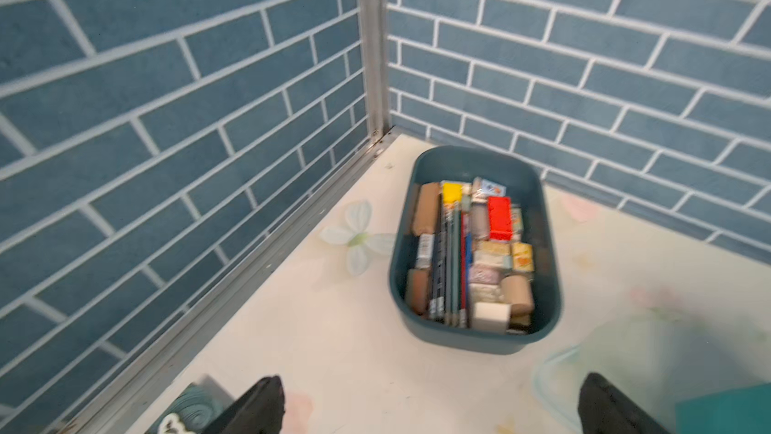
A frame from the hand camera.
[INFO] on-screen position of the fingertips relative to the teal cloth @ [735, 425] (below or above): above
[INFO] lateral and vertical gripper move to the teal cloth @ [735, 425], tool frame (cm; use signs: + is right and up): (23, -15)
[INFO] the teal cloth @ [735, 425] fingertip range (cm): 28
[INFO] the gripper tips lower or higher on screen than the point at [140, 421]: higher
